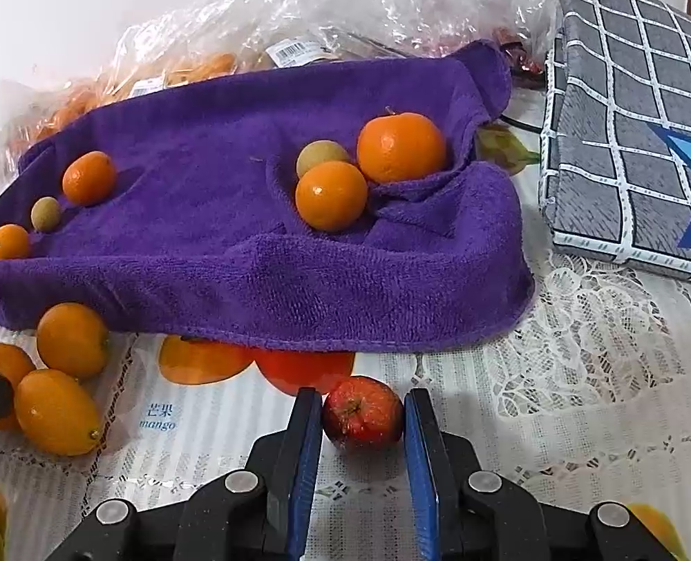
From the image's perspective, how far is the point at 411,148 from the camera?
18.2 cm

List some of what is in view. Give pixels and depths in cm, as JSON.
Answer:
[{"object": "small red apple", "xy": [362, 412], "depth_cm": 11.0}, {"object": "table", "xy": [666, 445], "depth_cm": 10.3}]

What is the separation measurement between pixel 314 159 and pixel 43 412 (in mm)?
164

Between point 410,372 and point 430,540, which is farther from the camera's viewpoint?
point 410,372

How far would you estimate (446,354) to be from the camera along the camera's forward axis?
146mm

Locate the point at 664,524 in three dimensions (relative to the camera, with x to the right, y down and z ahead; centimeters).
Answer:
(9.7, 7.4, 8.6)

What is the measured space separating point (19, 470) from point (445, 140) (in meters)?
0.252

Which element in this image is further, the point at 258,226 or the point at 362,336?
the point at 258,226

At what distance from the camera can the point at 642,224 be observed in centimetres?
14.2

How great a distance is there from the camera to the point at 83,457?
0.134 meters

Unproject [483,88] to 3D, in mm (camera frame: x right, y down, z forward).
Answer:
(90, -128, 251)

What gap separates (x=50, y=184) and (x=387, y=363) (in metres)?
0.308

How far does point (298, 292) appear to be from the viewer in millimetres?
135

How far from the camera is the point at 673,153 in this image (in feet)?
0.585

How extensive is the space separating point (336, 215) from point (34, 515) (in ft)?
0.595

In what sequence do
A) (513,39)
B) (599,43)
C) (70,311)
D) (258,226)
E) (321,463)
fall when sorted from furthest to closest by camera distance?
(513,39) > (599,43) > (258,226) > (70,311) > (321,463)

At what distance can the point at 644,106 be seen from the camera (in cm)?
20.6

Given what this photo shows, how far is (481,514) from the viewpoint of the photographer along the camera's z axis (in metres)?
0.071
